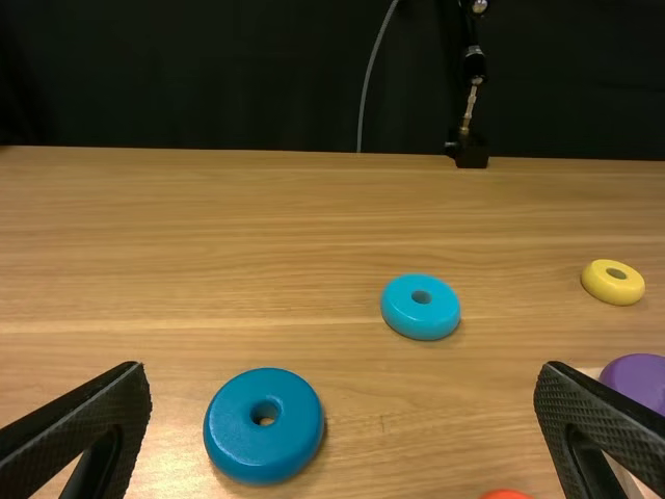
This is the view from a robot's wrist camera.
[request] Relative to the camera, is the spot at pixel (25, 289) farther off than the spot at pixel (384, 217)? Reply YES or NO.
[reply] NO
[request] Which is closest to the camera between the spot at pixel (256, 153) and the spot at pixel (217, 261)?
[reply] the spot at pixel (217, 261)
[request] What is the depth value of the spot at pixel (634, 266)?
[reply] 40.6 centimeters
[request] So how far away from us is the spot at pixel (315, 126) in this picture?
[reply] 67.3 centimeters
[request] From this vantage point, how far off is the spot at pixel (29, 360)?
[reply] 26.7 centimeters
